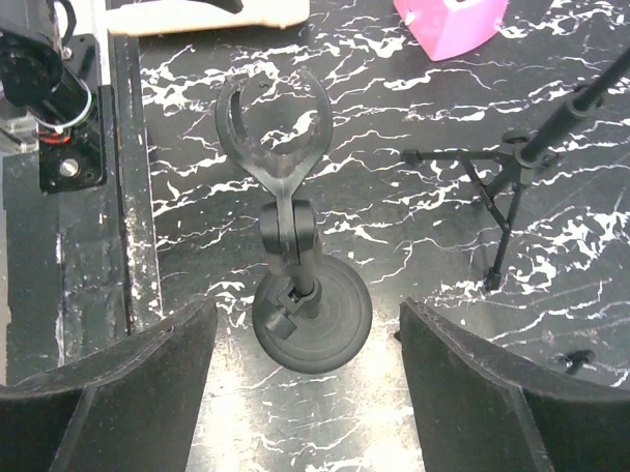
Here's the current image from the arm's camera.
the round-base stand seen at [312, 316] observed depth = 384 mm
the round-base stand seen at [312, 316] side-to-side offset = 3 mm right
